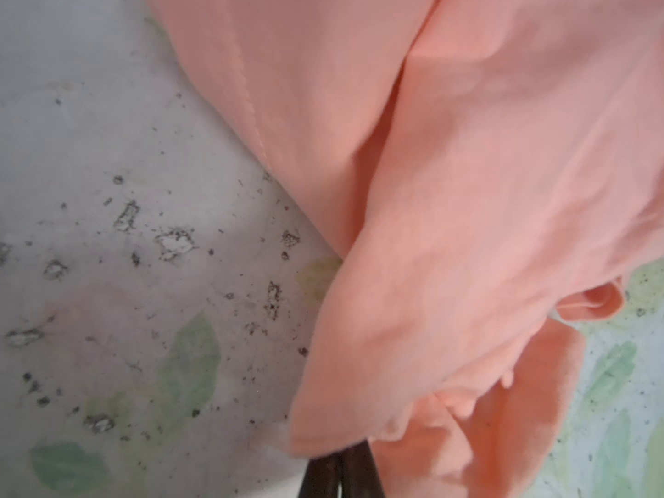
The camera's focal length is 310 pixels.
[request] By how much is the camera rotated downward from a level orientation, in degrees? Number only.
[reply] 76
